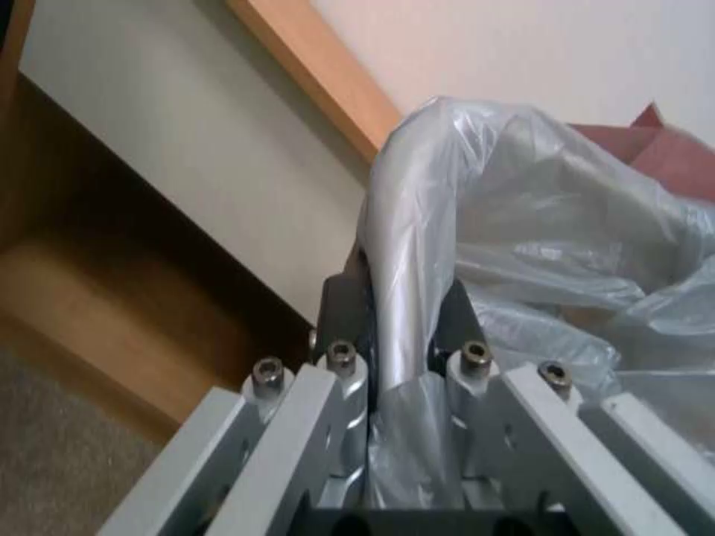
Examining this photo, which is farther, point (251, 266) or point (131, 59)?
point (251, 266)

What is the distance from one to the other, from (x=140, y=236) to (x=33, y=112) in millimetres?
244

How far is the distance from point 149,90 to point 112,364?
0.276 metres

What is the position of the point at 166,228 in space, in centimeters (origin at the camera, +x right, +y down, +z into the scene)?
(-33.1, -4.9, 62.6)

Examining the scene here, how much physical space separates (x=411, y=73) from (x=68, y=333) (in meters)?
0.563

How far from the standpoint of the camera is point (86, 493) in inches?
16.14

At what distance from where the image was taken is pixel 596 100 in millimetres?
622

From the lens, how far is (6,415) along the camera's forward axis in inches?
15.74

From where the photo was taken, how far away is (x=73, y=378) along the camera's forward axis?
1.438 ft

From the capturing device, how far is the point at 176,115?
0.307 metres

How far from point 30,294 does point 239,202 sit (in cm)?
29.1

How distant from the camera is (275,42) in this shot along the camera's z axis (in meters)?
0.265

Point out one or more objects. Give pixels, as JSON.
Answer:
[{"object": "garbage bag", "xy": [550, 224]}]

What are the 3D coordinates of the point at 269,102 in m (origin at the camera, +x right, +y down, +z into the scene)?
(-0.073, -0.103, 0.303)

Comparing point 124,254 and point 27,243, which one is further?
point 124,254

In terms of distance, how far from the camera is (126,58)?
29.1 cm

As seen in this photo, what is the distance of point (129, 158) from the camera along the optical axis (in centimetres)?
32.0

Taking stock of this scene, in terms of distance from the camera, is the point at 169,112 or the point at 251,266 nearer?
the point at 169,112
